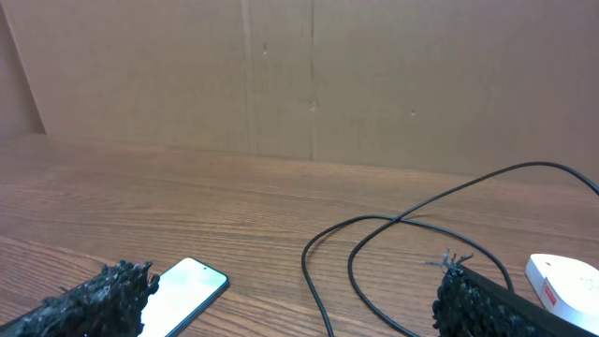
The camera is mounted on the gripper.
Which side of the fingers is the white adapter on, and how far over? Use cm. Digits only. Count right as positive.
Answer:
24.1
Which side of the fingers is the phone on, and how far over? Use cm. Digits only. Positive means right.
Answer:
-11.8
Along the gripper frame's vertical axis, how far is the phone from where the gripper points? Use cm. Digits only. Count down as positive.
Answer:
18.8
